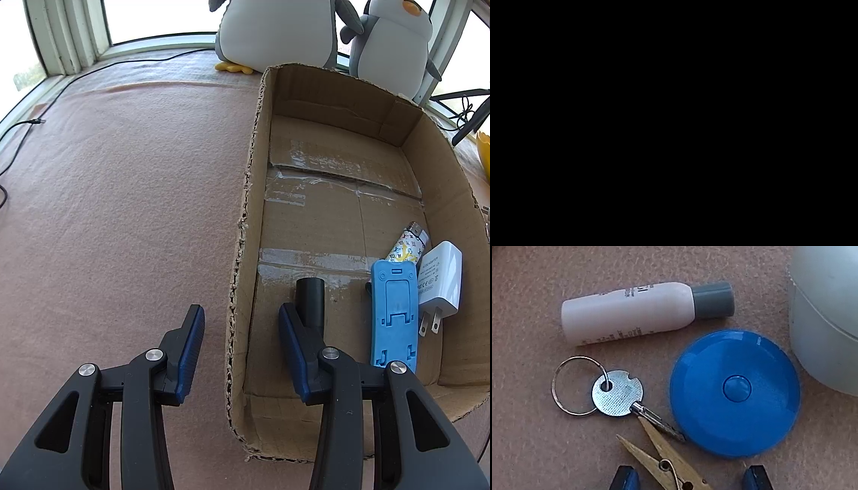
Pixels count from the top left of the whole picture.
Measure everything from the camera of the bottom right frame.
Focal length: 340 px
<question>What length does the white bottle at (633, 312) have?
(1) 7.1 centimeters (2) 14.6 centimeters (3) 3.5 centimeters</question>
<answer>(1)</answer>
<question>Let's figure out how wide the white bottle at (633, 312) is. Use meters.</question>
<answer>0.020 meters</answer>
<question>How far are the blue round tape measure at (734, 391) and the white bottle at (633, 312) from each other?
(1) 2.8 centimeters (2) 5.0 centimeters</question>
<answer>(2)</answer>
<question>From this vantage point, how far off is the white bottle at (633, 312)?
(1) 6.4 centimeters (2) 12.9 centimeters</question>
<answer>(2)</answer>
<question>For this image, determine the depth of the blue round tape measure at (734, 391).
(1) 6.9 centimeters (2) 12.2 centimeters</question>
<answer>(2)</answer>
